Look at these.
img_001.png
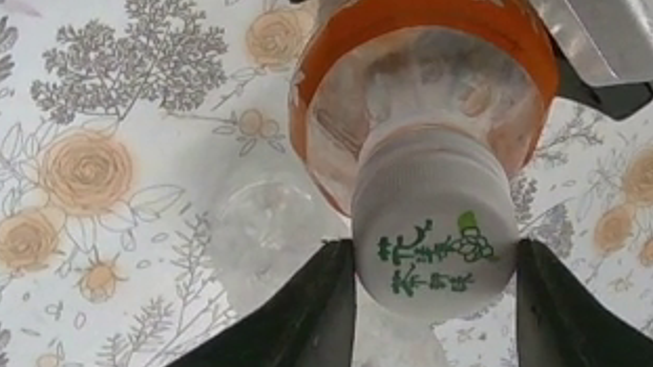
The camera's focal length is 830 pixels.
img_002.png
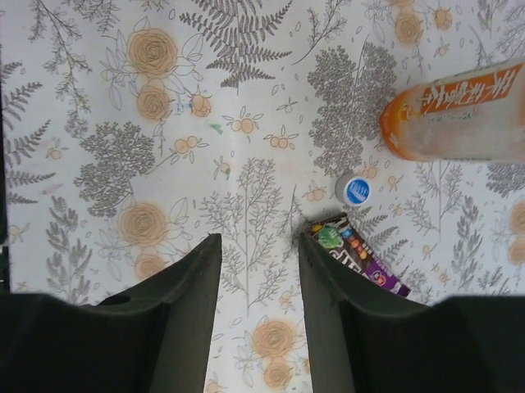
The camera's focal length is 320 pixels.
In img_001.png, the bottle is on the right.
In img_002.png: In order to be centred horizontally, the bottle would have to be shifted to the left.
